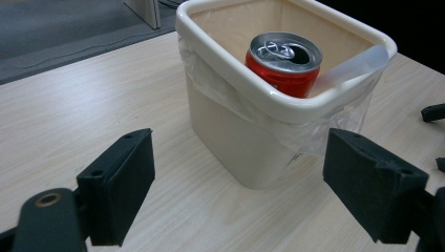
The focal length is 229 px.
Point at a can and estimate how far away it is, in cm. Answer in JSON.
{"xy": [284, 63], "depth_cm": 16.0}
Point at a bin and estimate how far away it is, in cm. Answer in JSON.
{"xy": [252, 137], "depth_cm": 19.4}
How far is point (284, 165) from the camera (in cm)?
22.4
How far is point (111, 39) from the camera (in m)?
1.524
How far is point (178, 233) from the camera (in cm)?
22.5
